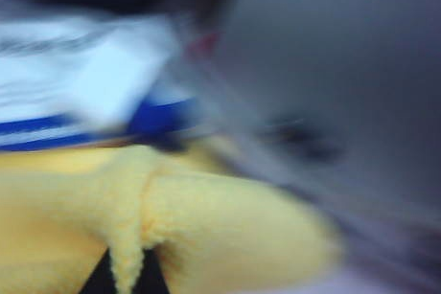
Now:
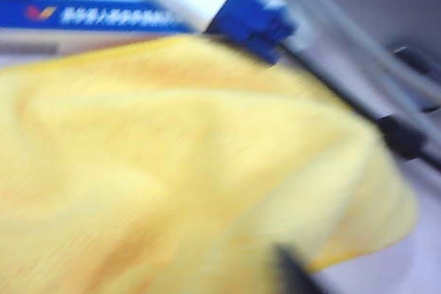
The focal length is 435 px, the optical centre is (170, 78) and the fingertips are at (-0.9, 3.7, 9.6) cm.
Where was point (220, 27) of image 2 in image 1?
[136, 127]
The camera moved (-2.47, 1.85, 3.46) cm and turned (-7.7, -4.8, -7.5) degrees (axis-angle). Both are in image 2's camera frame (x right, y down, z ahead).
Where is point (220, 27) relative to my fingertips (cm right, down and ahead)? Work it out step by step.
In image 1: (136, 127)
Lens distortion: small
Corrected for the turn = (136, 127) rotated by (7.7, 4.8, 7.5) degrees = (170, 66)
Parallax in x = 170 − 220 = -50 px
Pixels from centre = 170 − 170 = 0 px
Depth = (focal length × move right − pixels from centre × move ahead) / parallax = (435 × (-2.47) − 0 × 3.46) / (-50) = (-1074.45 − 0) / (-50) = -1074.45 / (-50) = 21.5 cm
Right of the camera = (x − centre x) × depth / focal length = (220 − 170) × 21.5 / 435 = 2.5 cm
Down from the camera = (y − centre y) × depth / focal length = (27 − 78) × 21.5 / 435 = -2.5 cm
Offset = (right, down, depth) − fingertips = (2.5, -2.5, 21.5) − (-0.9, 3.7, 9.6) = (3.4, -6.2, 11.9) cm
Would closing now pinch that exact spot? no
